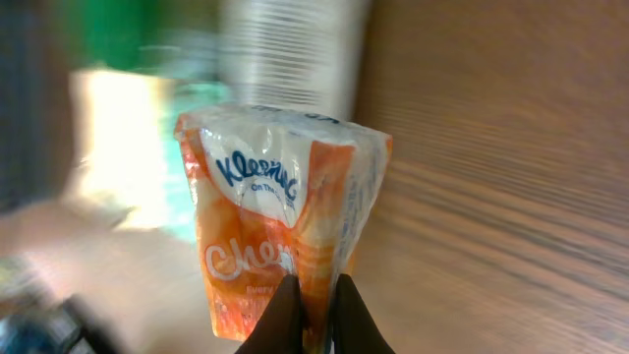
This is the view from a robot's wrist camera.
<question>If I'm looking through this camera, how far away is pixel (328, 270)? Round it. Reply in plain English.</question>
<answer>The range from the camera to pixel (328, 270) is 8 cm.</answer>
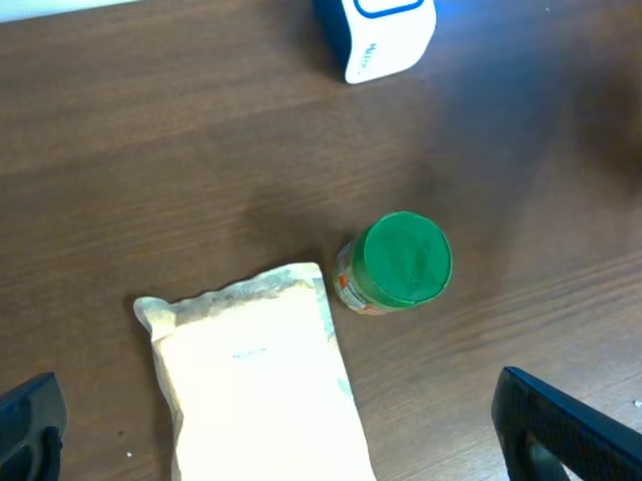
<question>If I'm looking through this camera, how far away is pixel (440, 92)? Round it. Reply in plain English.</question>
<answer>The range from the camera to pixel (440, 92) is 46 cm.</answer>
